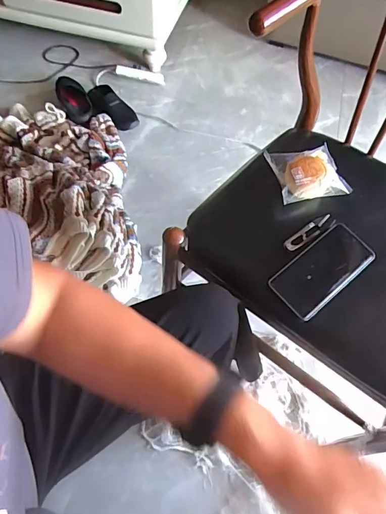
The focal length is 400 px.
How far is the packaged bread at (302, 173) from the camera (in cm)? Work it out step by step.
Edge pixels: (282, 200), (352, 188)
Actual span across the line of sight ≈ 11.5 cm
Span in pixels = √((352 − 282)² + (200 − 188)²) = 71 px
Depth = focal length × actual span / span in pixels = 400 × 11.5 / 71 = 64.8 cm
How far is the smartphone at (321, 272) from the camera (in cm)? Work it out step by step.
Edge pixels: (285, 304), (358, 237)
Actual span across the line of sight ≈ 14.7 cm
Span in pixels = √((358 − 285)² + (304 − 237)²) = 99 px
Depth = focal length × actual span / span in pixels = 400 × 14.7 / 99 = 59.4 cm
